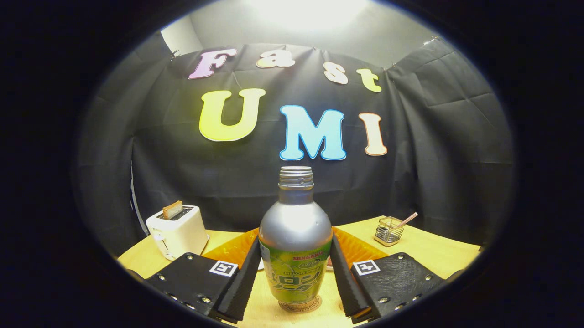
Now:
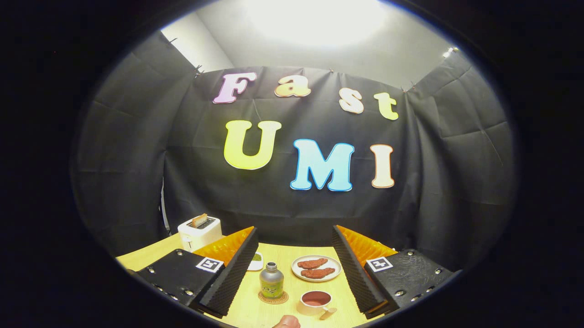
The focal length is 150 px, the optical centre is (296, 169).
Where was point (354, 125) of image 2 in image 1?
[341, 94]
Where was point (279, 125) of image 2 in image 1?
[263, 92]
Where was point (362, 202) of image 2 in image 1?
[358, 171]
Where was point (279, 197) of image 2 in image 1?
[268, 171]
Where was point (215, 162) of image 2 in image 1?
[188, 139]
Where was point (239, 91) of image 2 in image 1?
[217, 65]
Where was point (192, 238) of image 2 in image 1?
[165, 234]
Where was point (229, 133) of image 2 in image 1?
[205, 105]
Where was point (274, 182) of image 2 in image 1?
[261, 154]
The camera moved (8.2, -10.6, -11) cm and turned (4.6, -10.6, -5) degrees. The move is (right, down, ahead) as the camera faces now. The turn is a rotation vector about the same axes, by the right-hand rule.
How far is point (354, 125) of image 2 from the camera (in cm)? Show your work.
In image 1: (341, 94)
Lens distortion: too large to triangulate
Depth ≈ 82.8 cm
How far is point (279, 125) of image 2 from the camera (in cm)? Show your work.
In image 1: (263, 92)
Lens distortion: too large to triangulate
Depth ≈ 78.5 cm
